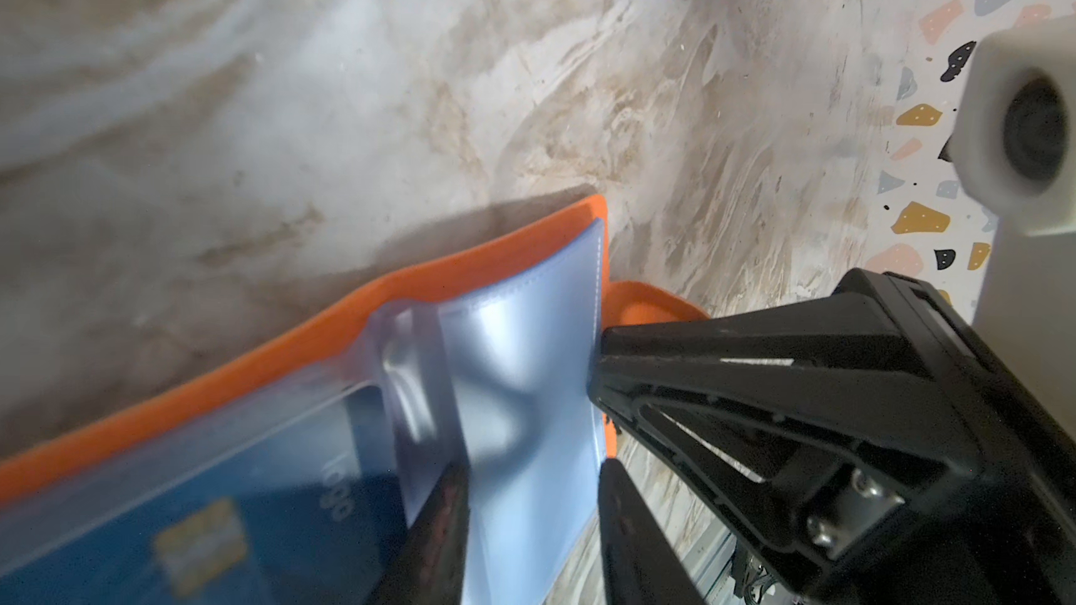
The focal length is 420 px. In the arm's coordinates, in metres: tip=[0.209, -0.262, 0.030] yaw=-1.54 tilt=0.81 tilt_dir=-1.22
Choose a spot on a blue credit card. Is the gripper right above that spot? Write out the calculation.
Blue credit card: pixel (284, 525)
Spot straight below the gripper: (497, 467)
Error right in the picture ≈ -0.044 m
Error up in the picture ≈ 0.017 m (as if seen from straight overhead; perspective puts the point's pixel below the landing spot)
Picture right, in the arm's axes = (cos(yaw), sin(yaw)) = (cos(-1.54), sin(-1.54)) = (0.031, -1.000)
Picture up, in the arm's axes = (-sin(yaw), cos(yaw)) = (1.000, 0.031)
Move = error right × picture right + error up × picture up = -0.044 × (0.031, -1.000) + 0.017 × (1.000, 0.031) = (0.016, 0.045) m
New position = tip + move = (0.209, -0.262) + (0.016, 0.045) = (0.225, -0.217) m
Length of the move = √(0.016² + 0.045²) = 0.048 m
Lined up (within 0.02 m)? 0.048 ≥ 0.02, so no
